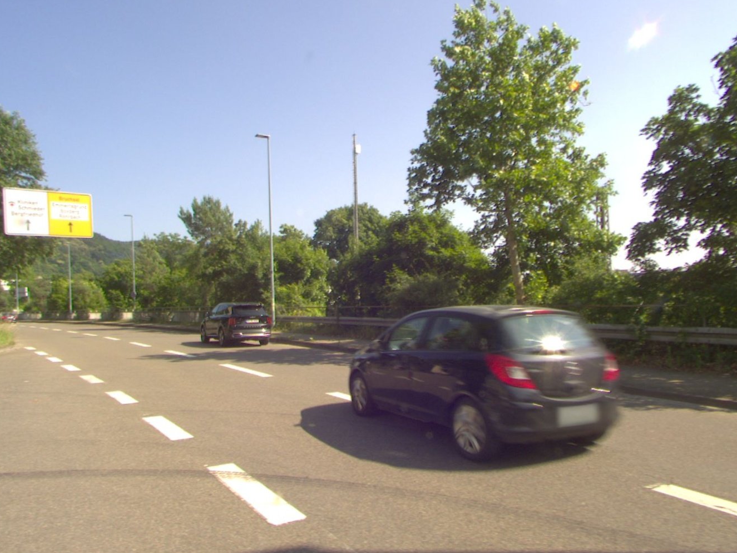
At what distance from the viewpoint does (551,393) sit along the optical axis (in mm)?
4792

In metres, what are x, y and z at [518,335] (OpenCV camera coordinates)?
(1.37, 0.52, 5.00)

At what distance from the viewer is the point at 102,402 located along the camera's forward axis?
872 cm

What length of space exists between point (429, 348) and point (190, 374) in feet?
25.1

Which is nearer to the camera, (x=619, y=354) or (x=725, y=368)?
(x=619, y=354)

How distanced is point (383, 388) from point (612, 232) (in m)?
15.6

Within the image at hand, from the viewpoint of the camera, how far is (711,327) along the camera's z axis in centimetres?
1085

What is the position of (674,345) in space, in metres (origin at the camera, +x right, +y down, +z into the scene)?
(6.37, 1.38, 11.44)

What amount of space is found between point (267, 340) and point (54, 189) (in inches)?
672

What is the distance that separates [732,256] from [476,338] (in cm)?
887

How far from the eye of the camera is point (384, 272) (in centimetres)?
2200

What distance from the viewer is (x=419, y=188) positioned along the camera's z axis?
18043mm

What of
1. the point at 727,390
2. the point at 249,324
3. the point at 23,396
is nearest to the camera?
the point at 727,390

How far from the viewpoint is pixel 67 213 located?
28.8 metres

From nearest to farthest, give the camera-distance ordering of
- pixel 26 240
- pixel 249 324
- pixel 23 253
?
pixel 249 324 → pixel 26 240 → pixel 23 253

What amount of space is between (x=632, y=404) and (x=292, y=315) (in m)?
25.7

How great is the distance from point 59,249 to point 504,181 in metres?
30.0

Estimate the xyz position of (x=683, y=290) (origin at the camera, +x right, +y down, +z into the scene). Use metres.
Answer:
(6.53, 0.29, 11.44)

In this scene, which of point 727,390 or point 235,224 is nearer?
point 727,390

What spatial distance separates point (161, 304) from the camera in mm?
51047

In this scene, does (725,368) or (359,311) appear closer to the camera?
(725,368)

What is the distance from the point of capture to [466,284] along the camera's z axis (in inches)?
898

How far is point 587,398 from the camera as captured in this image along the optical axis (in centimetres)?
476
